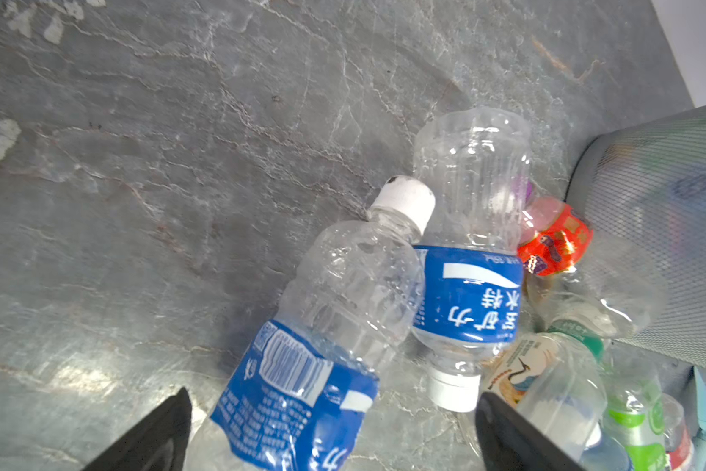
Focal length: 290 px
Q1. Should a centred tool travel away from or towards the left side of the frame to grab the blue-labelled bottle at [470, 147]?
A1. Away from.

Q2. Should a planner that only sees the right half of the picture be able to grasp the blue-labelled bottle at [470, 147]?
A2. Yes.

